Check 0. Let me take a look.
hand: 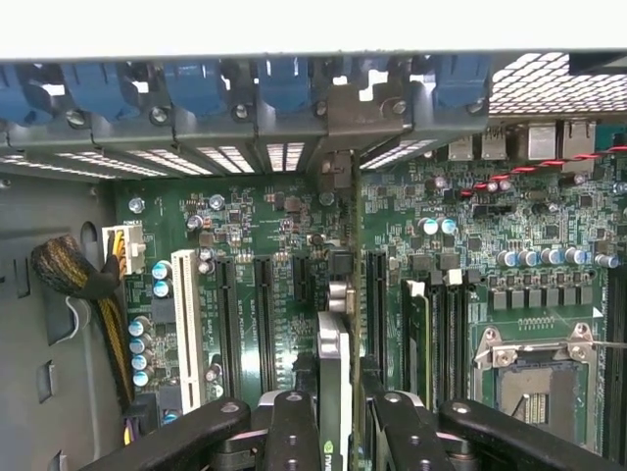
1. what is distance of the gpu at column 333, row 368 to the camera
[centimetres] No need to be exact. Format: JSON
{"estimate_cm": 14}
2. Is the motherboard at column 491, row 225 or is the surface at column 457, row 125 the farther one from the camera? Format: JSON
{"estimate": "motherboard at column 491, row 225"}
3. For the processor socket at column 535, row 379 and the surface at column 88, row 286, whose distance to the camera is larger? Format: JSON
{"estimate": "processor socket at column 535, row 379"}
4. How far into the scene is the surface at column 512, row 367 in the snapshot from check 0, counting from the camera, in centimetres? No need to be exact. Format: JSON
{"estimate_cm": 22}
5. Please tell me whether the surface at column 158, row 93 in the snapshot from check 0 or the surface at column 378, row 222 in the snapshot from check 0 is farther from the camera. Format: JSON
{"estimate": "surface at column 378, row 222 in the snapshot from check 0"}
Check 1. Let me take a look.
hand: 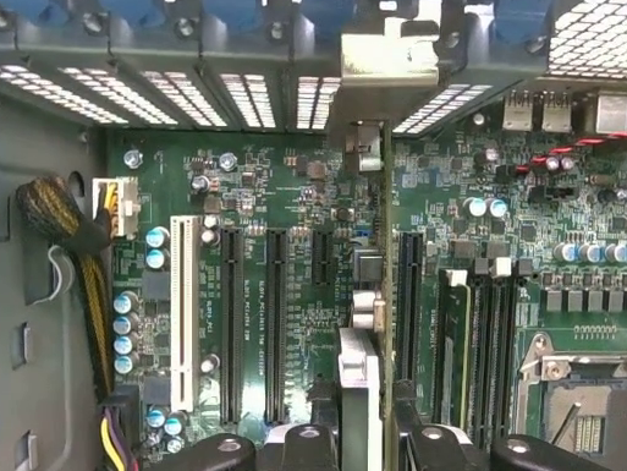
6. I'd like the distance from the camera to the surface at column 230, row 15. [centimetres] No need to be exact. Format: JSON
{"estimate_cm": 10}
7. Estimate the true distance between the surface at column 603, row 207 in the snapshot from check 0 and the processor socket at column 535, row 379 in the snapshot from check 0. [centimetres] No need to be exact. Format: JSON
{"estimate_cm": 11}
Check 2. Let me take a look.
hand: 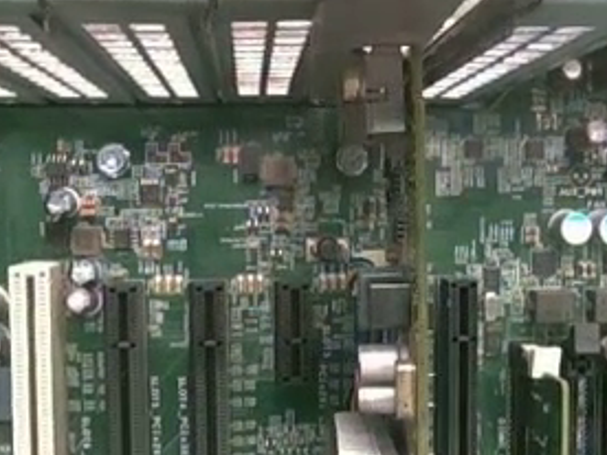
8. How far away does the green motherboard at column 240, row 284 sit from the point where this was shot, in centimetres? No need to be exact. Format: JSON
{"estimate_cm": 22}
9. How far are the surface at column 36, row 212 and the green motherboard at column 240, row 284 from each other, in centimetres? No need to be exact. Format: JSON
{"estimate_cm": 5}
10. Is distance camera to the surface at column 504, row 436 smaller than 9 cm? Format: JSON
{"estimate": false}
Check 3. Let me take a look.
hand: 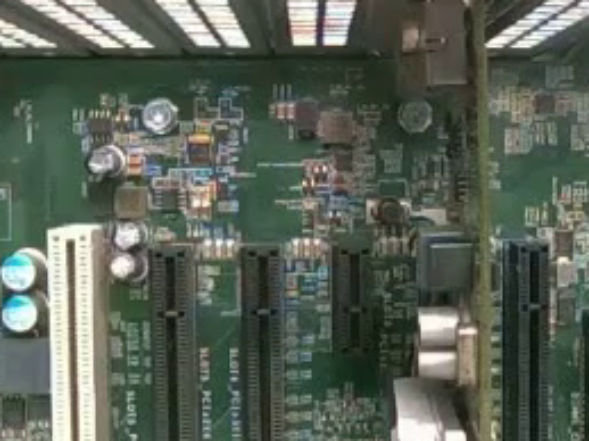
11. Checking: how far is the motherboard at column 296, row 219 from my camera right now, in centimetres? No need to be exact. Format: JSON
{"estimate_cm": 21}
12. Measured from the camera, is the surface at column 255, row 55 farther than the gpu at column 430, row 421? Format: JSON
{"estimate": true}
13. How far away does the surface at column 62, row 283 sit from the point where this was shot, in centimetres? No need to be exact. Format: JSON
{"estimate_cm": 20}
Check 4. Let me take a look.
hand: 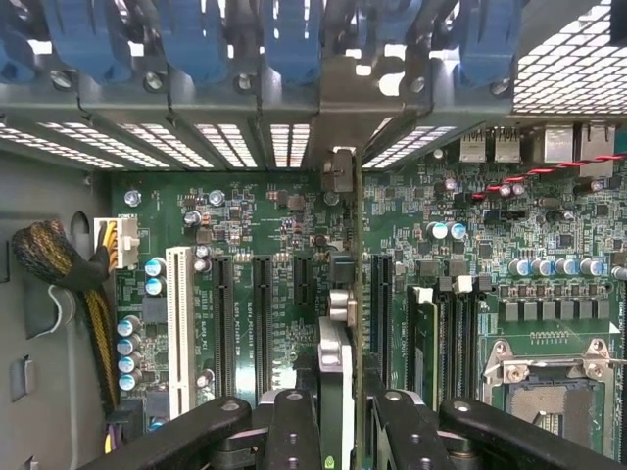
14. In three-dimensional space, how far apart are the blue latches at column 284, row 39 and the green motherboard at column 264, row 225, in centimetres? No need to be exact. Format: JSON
{"estimate_cm": 13}
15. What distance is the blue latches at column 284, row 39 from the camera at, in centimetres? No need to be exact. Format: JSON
{"estimate_cm": 8}
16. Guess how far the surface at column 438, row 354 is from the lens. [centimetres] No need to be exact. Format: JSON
{"estimate_cm": 21}
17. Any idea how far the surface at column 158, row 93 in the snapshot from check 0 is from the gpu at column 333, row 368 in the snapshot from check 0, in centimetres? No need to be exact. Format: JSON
{"estimate_cm": 10}
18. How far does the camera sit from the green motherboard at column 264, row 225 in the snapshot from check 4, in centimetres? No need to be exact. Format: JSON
{"estimate_cm": 20}
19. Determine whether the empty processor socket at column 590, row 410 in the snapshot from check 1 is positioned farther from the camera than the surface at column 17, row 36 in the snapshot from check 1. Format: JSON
{"estimate": true}
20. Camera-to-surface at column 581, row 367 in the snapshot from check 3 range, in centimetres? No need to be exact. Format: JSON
{"estimate_cm": 21}
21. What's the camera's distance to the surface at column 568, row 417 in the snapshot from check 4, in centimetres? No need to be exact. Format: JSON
{"estimate_cm": 21}
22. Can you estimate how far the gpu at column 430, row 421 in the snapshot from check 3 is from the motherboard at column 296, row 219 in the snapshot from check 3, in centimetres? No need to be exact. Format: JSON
{"estimate_cm": 8}
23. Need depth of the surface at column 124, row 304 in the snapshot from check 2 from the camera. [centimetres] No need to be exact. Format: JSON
{"estimate_cm": 21}
